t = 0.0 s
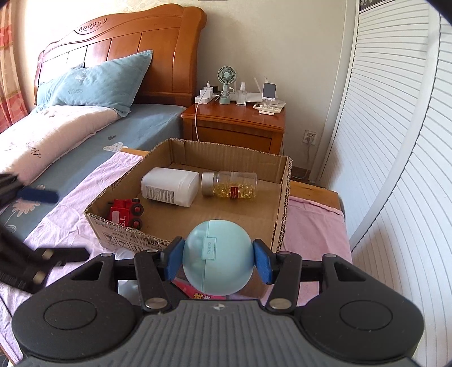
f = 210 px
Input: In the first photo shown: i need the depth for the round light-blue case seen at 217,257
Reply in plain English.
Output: The camera is separated from the round light-blue case seen at 217,257 by 0.117 m.
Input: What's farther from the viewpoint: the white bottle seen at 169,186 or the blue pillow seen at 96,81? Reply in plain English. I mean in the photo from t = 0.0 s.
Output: Between the white bottle seen at 169,186 and the blue pillow seen at 96,81, the more distant from the lens is the blue pillow.
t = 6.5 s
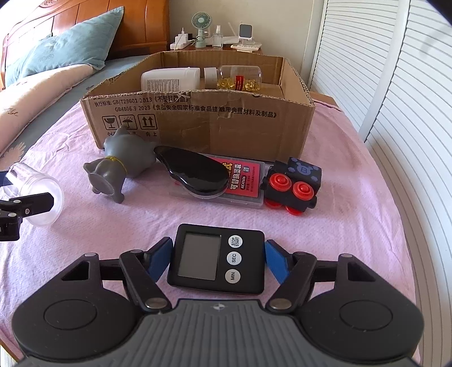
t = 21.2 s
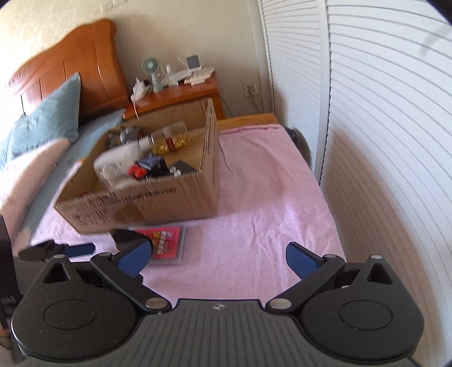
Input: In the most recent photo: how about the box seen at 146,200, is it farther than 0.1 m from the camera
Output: Yes.
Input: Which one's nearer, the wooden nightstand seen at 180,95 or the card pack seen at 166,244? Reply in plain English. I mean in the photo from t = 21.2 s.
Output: Checking the wooden nightstand seen at 180,95 against the card pack seen at 166,244, the one with less depth is the card pack.
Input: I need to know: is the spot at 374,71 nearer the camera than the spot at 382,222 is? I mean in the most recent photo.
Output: Yes.
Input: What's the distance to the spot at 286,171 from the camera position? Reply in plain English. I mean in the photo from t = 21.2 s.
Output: The spot at 286,171 appears at a camera distance of 0.303 m.
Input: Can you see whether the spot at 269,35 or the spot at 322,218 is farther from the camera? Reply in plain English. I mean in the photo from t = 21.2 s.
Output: Between the spot at 269,35 and the spot at 322,218, the greater distance from the camera belongs to the spot at 269,35.
